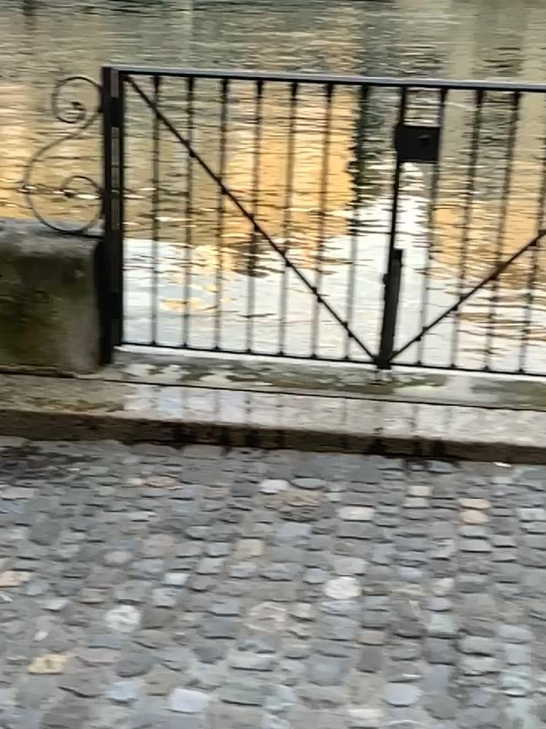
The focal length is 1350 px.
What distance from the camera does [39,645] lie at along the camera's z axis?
3.05 meters

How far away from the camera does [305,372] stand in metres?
4.82

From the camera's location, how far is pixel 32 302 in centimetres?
477

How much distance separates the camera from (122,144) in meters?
4.85

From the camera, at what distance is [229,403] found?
182 inches

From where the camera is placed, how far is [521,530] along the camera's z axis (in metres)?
3.76

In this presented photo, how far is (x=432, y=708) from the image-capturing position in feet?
9.23

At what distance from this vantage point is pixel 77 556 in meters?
3.53

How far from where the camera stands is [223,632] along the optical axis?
3131 mm
